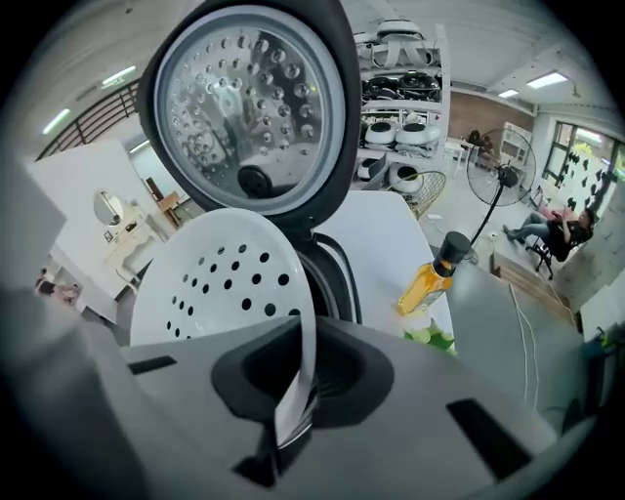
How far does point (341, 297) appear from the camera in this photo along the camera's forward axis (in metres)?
0.14

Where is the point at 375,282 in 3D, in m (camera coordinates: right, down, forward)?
(0.155, 0.092, 0.339)

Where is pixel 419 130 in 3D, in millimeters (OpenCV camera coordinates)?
(799, -857, 783)

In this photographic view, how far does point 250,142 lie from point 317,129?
0.07m

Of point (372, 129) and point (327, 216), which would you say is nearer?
point (327, 216)

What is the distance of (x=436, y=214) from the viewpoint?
187.7 cm

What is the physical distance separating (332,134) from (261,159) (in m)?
0.08

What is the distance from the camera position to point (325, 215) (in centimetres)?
16.3

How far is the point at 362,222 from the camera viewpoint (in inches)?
19.59

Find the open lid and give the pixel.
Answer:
[244, 107]

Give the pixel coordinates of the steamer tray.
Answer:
[220, 283]

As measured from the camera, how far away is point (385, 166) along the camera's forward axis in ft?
2.34

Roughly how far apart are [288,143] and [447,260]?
0.748 ft

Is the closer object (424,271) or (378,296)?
(424,271)

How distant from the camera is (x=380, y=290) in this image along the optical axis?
0.32 m

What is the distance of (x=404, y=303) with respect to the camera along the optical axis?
258mm

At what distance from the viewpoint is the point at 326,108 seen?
0.09 m

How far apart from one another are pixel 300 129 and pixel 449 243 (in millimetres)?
204

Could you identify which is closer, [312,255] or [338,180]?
[338,180]
